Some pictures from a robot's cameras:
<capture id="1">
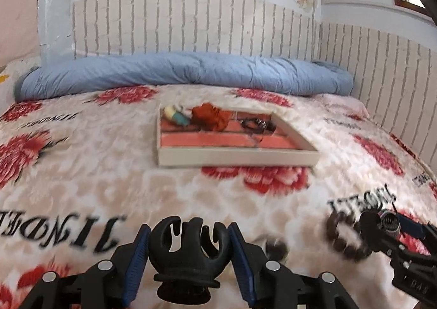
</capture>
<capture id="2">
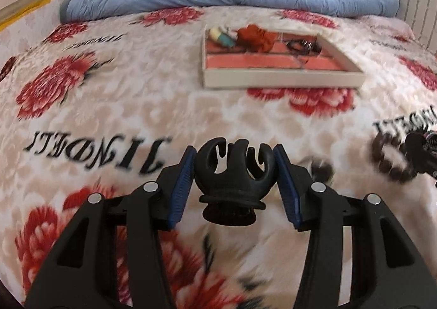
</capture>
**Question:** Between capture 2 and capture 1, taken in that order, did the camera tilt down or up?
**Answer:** up

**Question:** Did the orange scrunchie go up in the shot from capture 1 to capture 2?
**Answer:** yes

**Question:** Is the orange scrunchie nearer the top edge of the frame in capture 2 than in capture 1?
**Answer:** yes

